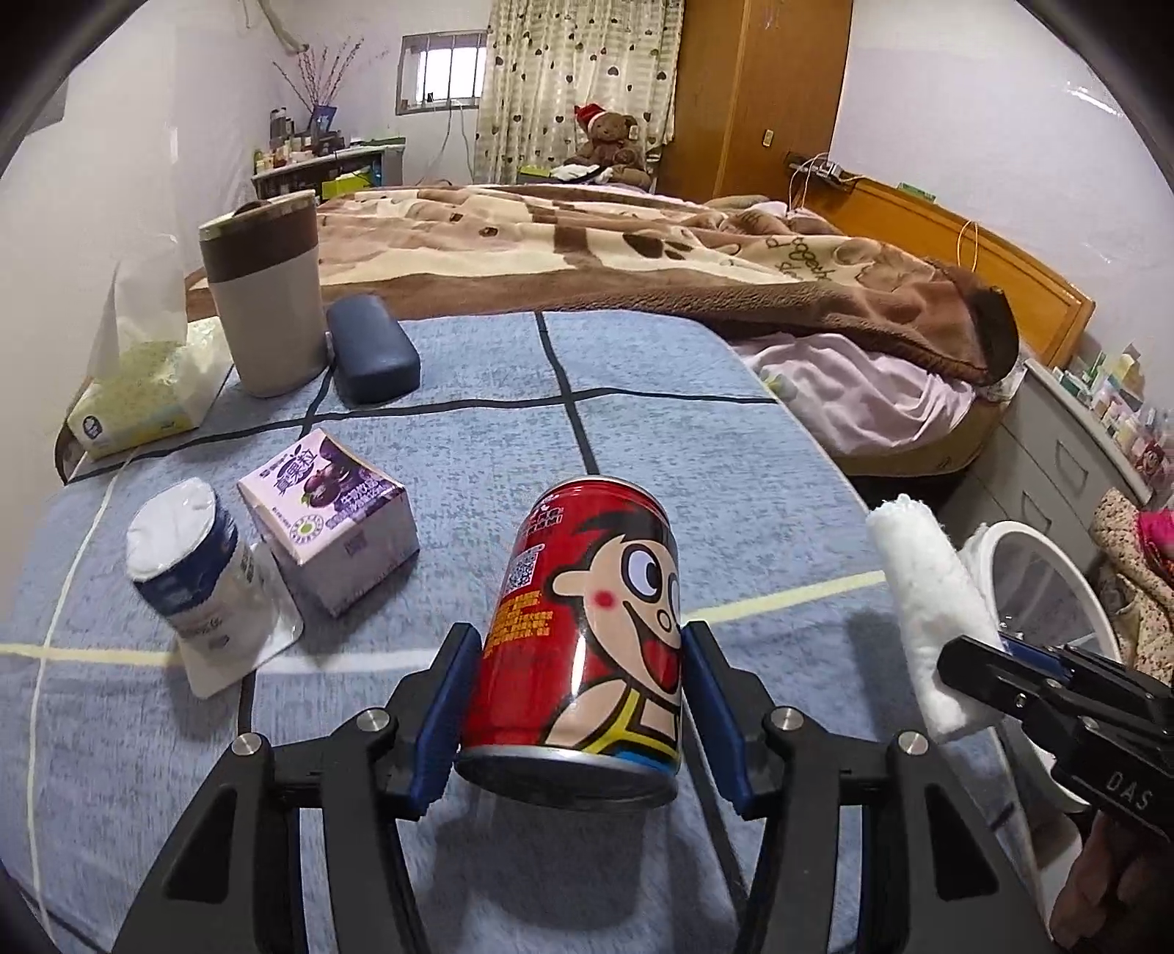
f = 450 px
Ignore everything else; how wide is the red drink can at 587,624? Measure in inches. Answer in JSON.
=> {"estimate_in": 1.8}
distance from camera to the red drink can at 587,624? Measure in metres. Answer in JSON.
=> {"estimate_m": 0.094}
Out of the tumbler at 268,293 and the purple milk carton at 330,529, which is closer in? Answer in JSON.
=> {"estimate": "purple milk carton"}
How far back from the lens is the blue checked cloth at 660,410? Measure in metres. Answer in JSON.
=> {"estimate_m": 0.266}
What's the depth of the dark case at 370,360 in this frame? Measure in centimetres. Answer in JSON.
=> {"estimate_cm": 25.1}
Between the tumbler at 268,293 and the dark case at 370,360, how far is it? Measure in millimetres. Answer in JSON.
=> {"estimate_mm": 88}
